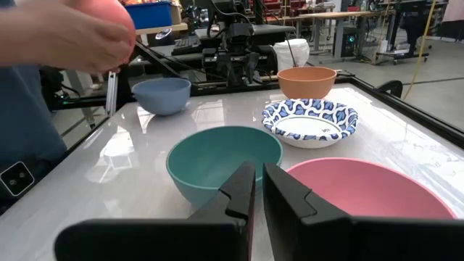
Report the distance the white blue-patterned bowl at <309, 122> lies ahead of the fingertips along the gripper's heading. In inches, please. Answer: 15.0 inches
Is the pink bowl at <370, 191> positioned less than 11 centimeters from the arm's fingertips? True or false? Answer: False
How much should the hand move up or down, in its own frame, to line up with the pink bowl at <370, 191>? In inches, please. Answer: Down: 4.3 inches
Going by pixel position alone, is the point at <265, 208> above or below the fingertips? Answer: Below
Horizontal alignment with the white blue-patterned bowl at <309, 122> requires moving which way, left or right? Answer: Right
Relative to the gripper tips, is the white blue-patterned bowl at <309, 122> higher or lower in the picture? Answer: Higher
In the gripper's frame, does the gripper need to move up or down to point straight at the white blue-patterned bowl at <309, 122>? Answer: Down
